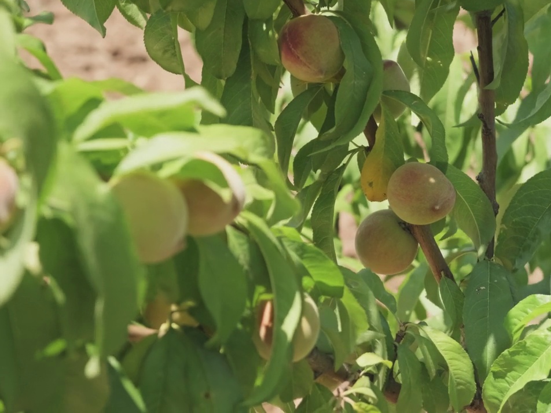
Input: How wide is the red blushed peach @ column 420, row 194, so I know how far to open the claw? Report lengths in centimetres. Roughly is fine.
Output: Probably around 6 centimetres.
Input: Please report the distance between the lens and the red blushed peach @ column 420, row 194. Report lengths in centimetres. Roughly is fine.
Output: Close to 115 centimetres.
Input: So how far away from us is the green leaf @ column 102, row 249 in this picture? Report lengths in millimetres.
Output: Its depth is about 679 millimetres.
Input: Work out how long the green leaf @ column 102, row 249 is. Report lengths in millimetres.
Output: Estimated 113 millimetres.
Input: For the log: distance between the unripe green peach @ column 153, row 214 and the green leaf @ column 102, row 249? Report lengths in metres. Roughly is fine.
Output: 0.06 metres
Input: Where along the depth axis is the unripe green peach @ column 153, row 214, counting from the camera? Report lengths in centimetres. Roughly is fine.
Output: That's 73 centimetres.
